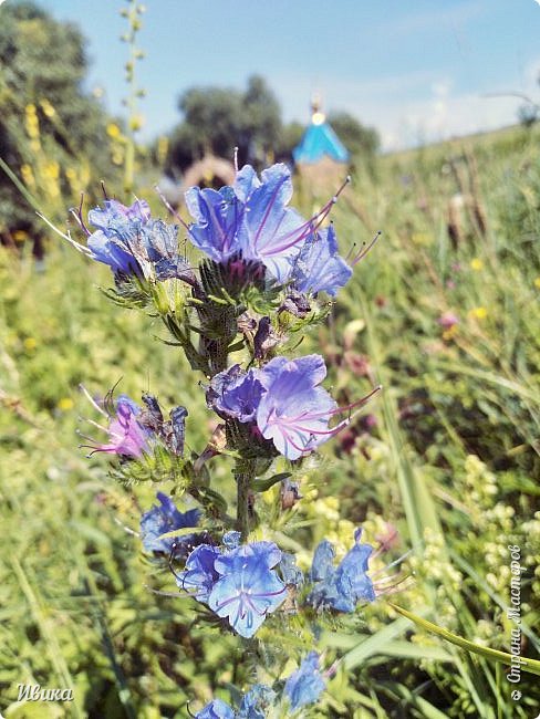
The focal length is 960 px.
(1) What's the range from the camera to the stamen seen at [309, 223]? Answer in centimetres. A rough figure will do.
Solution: 23 centimetres
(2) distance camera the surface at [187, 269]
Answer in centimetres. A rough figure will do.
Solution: 24 centimetres
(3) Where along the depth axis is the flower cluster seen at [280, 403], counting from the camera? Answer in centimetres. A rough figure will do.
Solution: 23 centimetres
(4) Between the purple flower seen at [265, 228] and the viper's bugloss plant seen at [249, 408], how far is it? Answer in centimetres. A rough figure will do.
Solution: 4 centimetres
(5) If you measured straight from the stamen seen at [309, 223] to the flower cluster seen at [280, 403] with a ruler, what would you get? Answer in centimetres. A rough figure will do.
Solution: 4 centimetres
